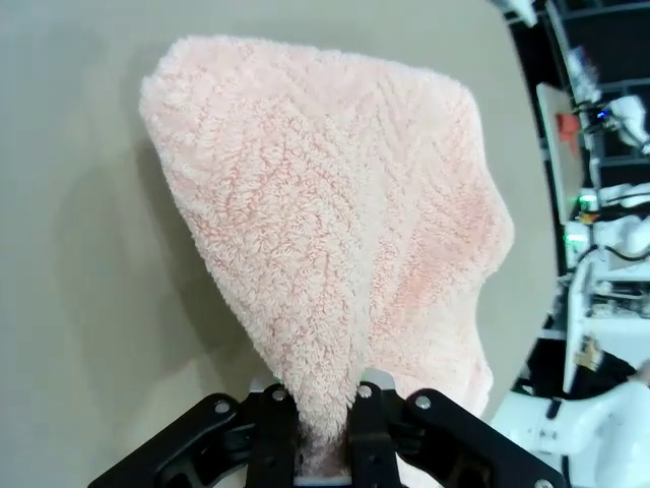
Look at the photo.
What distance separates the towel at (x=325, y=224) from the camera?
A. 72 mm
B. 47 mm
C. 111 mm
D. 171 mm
C
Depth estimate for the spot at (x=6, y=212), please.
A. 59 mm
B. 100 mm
B
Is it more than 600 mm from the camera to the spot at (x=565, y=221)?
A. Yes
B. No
A
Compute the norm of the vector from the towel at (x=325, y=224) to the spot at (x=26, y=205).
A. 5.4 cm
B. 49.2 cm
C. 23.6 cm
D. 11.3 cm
D
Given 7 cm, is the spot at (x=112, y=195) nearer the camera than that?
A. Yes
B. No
B
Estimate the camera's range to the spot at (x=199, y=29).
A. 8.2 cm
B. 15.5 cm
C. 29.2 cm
B
